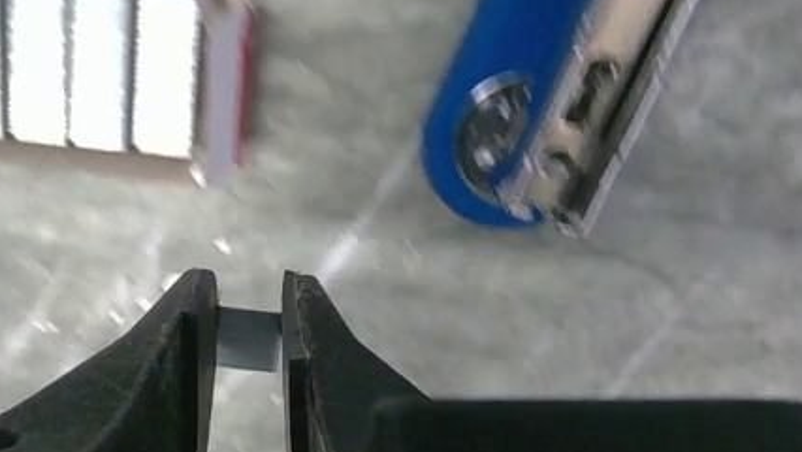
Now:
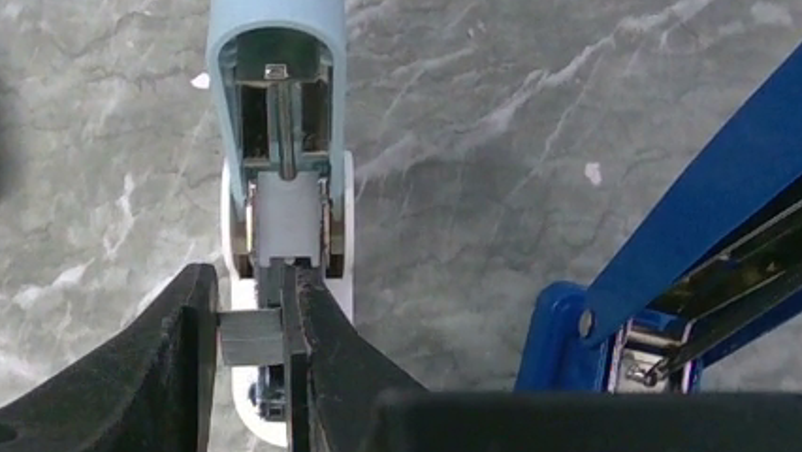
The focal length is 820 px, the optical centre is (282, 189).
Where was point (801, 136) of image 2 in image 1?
out of view
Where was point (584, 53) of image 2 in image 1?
out of view
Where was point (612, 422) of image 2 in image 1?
on the gripper
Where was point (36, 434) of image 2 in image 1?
on the gripper
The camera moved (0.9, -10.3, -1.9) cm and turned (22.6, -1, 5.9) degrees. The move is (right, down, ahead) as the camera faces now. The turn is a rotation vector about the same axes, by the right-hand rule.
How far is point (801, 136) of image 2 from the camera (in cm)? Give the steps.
Match in image 1: out of view, so can't triangulate
Depth ≈ 10.7 cm
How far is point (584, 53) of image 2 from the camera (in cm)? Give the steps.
Match in image 1: out of view, so can't triangulate
Depth ≈ 18.9 cm
